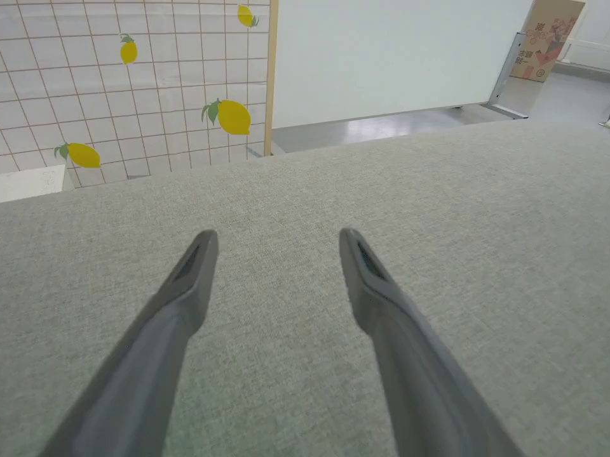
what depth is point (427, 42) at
Around 109.7 cm.

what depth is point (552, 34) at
Around 216.7 cm.

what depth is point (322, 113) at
Around 105.8 cm.

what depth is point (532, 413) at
Around 11.4 cm.

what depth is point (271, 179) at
Around 22.5 cm.

